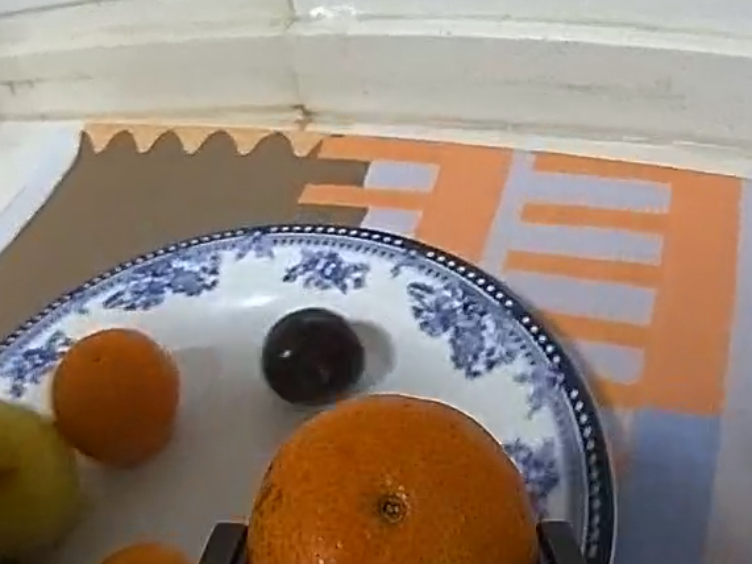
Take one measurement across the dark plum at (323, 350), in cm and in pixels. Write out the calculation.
Physical span ≈ 2.9 cm
Edge pixels: (265, 380), (356, 335)
Span in the image = √((356 - 265)² + (380 - 335)²) = 102 px
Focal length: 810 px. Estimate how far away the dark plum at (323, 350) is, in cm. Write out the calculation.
Distance from the camera = focal length × physical span / span in the image = 810 × 2.9 / 102 = 23.0 cm
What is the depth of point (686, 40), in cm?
27.4
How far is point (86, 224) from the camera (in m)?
0.326
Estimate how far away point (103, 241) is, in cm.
31.5
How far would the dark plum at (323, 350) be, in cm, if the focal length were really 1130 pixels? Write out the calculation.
Distance from the camera = focal length × physical span / span in the image = 1130 × 2.9 / 102 = 32.1 cm
